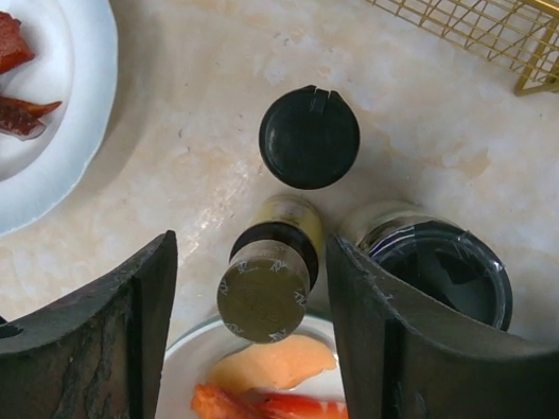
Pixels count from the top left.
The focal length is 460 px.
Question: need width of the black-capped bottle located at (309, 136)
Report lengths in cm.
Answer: Roughly 4.1 centimetres

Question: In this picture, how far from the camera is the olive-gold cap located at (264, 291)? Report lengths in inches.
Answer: Roughly 5.5 inches

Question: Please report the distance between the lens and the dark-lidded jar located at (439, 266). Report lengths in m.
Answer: Roughly 0.173 metres

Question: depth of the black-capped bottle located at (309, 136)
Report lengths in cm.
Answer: Roughly 18.4 centimetres

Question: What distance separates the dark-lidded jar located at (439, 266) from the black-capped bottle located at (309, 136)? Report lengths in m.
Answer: Roughly 0.070 metres

